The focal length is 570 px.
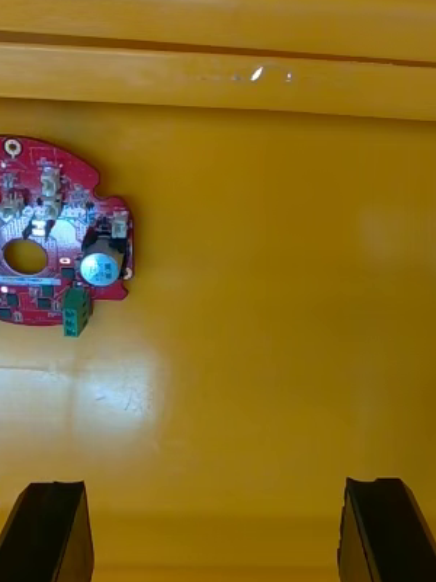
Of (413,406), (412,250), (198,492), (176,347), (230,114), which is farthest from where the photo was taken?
(198,492)

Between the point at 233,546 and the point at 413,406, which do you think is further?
the point at 233,546

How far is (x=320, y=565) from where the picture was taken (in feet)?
1.128

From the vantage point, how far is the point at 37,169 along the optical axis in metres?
0.217

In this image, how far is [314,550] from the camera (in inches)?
13.34

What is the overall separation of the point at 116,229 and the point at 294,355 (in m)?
0.106

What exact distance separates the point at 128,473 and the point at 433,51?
0.248 metres

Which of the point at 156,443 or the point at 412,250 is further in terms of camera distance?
the point at 156,443

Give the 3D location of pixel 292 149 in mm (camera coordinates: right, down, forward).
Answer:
(31, -58, 229)

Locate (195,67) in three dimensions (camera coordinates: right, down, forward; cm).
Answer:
(-0.6, -6.2, 15.4)

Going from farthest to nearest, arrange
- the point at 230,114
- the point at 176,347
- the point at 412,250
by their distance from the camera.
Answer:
the point at 176,347 → the point at 412,250 → the point at 230,114

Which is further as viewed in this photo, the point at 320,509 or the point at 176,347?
the point at 320,509

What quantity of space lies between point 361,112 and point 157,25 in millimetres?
63

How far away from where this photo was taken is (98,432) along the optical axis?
0.969 ft

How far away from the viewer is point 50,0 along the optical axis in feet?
0.478

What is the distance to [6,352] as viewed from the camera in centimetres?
27.2

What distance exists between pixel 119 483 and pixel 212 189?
0.553ft

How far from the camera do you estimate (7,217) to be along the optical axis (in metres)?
0.228

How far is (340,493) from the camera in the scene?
319 mm

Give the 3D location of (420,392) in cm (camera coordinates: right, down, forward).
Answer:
(10.0, 4.9, 28.8)

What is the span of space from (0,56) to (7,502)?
0.247 meters

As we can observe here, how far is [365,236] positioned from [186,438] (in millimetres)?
136

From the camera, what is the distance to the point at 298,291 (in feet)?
0.853
